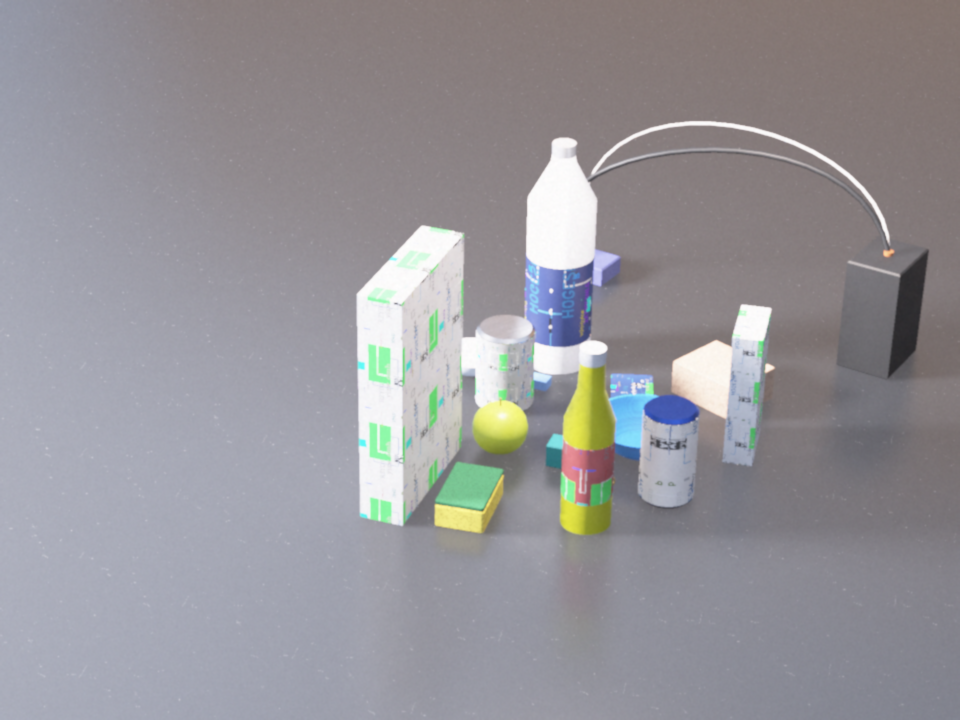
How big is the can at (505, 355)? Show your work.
Actual size: about 10.8 cm
Opposite edges: (505, 315), (505, 400)
Size in pixels = 400 - 315 = 85 px
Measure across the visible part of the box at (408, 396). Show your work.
Actual size: about 32.7 cm
Opposite edges: (407, 518), (410, 238)
Size in pixels = sqrt((410 - 407)^2 + (518 - 238)^2) = 280 px
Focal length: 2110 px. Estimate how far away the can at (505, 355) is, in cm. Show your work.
Depth = focal length * actual size / size in pixels = 2110 * 10.8 / 85 = 268.1 cm
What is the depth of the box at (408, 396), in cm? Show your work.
Depth = focal length * actual size / size in pixels = 2110 * 32.7 / 280 = 246.4 cm
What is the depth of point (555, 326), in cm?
274.7
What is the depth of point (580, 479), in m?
2.41
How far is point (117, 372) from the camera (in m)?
2.77
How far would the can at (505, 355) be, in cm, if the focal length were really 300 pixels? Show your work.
Depth = focal length * actual size / size in pixels = 300 * 10.8 / 85 = 38.1 cm
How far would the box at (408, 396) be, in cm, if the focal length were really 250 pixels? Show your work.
Depth = focal length * actual size / size in pixels = 250 * 32.7 / 280 = 29.2 cm
